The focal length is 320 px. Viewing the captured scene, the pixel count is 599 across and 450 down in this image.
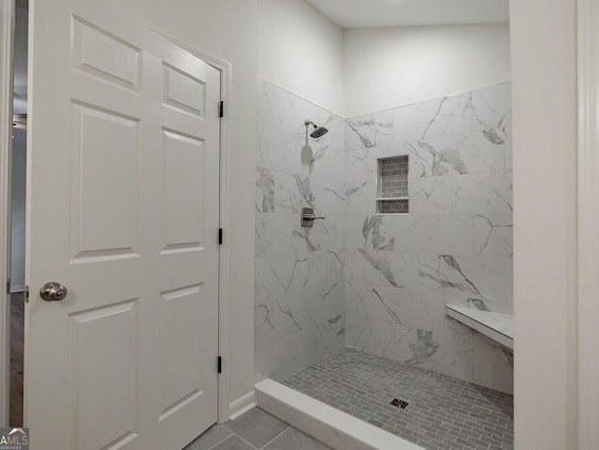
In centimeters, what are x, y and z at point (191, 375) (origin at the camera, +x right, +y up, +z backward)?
(-58, -80, -171)

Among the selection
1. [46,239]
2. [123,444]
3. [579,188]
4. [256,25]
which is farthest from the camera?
[256,25]

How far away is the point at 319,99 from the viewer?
279 centimetres

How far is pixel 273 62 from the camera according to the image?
236 centimetres

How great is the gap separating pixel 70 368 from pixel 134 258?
0.47 m

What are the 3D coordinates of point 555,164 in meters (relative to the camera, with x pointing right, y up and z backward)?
(0.80, 0.19, -1.01)

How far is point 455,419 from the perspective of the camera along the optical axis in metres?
1.90

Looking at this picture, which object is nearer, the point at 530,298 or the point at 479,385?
the point at 530,298

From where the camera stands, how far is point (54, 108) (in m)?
1.18

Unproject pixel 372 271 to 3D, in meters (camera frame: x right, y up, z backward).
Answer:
(0.65, -0.42, -2.89)

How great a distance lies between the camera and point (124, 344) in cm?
141

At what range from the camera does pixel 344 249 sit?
120 inches

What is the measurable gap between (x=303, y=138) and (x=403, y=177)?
0.93 meters

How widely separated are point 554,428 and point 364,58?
2.91 meters

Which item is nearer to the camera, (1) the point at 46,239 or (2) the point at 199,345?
(1) the point at 46,239

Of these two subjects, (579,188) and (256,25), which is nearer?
(579,188)

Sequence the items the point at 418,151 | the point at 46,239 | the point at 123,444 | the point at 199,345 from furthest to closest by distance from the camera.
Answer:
the point at 418,151
the point at 199,345
the point at 123,444
the point at 46,239

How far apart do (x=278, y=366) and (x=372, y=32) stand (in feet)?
9.67

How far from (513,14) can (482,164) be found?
1.42m

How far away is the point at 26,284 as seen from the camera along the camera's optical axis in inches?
44.6

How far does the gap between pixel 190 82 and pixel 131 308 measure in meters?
1.17

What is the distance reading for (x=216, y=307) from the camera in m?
1.87

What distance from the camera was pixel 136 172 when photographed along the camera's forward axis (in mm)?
1447
